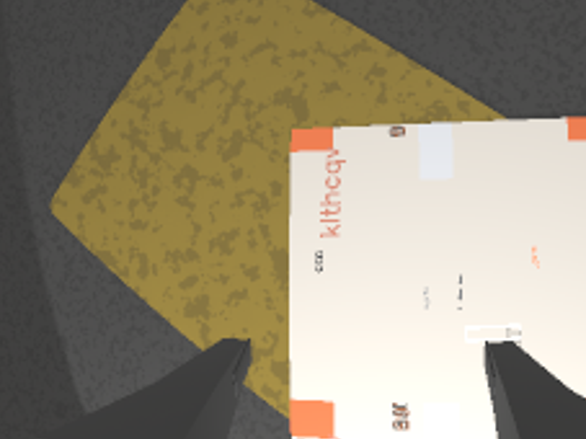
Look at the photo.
How far into the scene is the point at (527,316), counting from the camera? Use cm.

38 centimetres

How far into the scene is the point at (109,50), counting from the camera? Use cm.

48 centimetres

How far into the scene is the point at (393,429), counting from the camera? Use cm.

39 centimetres

How far into the scene is the point at (504,102), counting from the camera? Use cm.

40 centimetres

How far into the scene is the point at (354,282), counting from the camera? Use cm.

41 centimetres

